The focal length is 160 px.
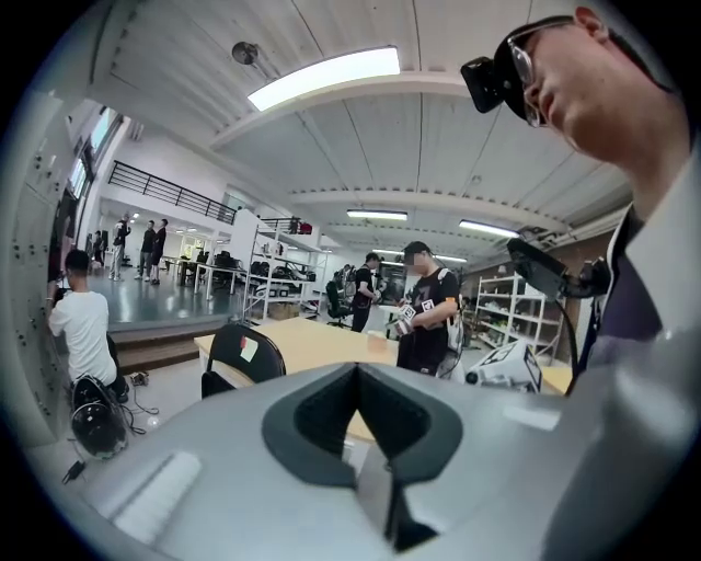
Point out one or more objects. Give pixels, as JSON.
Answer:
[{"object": "marker cube", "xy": [405, 313]}]

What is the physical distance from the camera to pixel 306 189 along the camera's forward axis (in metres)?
2.99

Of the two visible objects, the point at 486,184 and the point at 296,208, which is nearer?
the point at 486,184

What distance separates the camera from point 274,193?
2861mm

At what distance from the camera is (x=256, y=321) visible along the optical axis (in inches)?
104.05

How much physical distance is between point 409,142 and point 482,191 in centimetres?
147.3

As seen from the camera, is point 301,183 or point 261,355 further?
point 301,183

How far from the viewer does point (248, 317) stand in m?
2.70

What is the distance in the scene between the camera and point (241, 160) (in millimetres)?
2001

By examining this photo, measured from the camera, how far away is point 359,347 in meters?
1.08

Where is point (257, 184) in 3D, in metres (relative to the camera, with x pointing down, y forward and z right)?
(-1.734, 2.476, -1.728)

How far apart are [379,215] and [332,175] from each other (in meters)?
1.09

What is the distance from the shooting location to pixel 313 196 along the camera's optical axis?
309.7 cm

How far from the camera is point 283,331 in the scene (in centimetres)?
112.8

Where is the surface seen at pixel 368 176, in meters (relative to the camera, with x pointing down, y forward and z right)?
(-1.665, 2.381, 0.225)

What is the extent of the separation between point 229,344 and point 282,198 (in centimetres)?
336.4

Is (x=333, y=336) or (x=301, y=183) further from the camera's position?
(x=301, y=183)

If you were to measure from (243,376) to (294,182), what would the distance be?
322.3 cm
